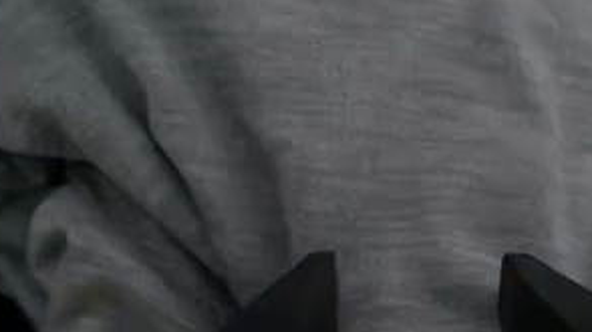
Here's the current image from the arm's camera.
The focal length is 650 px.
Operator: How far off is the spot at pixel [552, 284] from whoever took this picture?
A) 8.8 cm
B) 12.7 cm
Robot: A
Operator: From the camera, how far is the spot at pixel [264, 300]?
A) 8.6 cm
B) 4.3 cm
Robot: A
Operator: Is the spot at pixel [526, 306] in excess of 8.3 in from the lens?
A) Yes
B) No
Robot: B
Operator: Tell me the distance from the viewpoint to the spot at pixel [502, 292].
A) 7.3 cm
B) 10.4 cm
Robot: B
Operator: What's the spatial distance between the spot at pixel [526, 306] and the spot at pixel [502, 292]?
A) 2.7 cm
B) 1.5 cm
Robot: B
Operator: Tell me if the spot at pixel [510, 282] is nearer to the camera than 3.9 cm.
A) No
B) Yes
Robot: A
